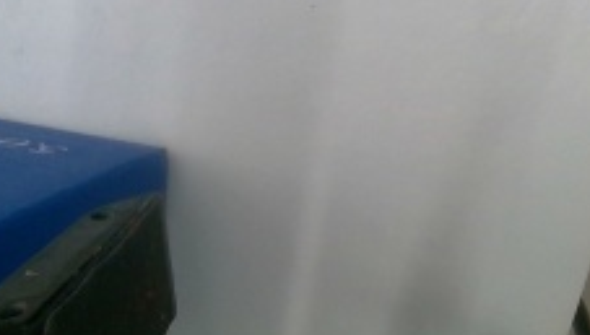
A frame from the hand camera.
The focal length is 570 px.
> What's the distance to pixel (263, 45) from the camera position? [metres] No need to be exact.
0.17 m
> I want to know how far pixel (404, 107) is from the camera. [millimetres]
170 mm
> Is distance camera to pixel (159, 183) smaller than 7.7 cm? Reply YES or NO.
NO
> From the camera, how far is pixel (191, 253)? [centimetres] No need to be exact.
19 cm
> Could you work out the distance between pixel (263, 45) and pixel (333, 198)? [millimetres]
52 mm
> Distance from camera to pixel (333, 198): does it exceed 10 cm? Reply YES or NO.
YES
